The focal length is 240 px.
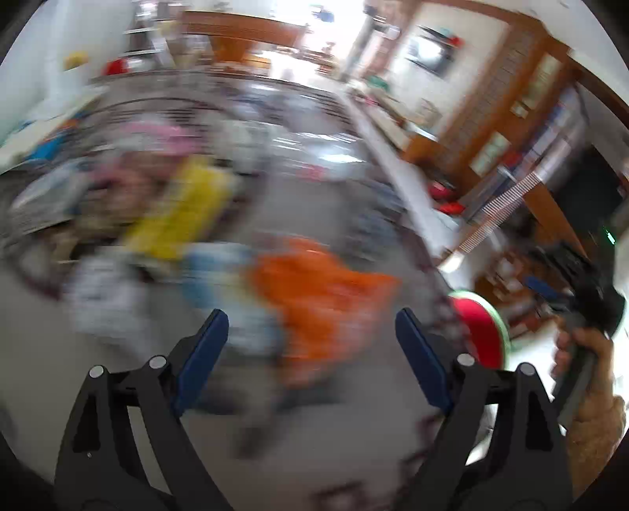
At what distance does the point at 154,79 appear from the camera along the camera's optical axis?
406 millimetres

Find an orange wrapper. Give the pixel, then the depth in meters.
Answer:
[318, 298], 0.175 meters

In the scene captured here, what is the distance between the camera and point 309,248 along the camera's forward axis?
7.21 inches

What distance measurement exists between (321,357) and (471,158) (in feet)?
8.263

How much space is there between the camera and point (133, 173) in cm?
15.5

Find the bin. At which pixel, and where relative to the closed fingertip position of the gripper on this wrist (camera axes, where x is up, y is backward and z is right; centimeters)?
(481, 326), offset (-14.6, -30.0, 38.4)

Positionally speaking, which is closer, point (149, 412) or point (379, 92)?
point (149, 412)

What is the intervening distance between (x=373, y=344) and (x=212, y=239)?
0.599 ft

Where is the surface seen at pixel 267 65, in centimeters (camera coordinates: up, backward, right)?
(144.5, -150.6, -35.9)

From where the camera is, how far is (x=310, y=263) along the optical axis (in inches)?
6.88

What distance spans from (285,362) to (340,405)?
2.31 inches

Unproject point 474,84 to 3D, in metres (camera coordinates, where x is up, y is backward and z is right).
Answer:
(1.654, -1.635, 1.645)

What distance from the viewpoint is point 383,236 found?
30.6cm

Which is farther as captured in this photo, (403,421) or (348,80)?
(348,80)

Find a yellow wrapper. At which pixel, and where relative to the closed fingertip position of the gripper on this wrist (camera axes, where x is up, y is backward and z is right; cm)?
(177, 212), offset (6.4, -5.0, -11.5)

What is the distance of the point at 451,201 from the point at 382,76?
2.582m

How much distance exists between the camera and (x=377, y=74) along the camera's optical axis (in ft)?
10.456

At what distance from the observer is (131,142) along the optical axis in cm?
16.8

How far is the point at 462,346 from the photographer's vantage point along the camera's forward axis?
23.9 centimetres

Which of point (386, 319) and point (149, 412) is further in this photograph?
point (386, 319)

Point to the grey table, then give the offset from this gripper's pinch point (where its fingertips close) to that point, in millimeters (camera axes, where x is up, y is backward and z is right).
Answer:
(307, 432), offset (-107, -14, -4)
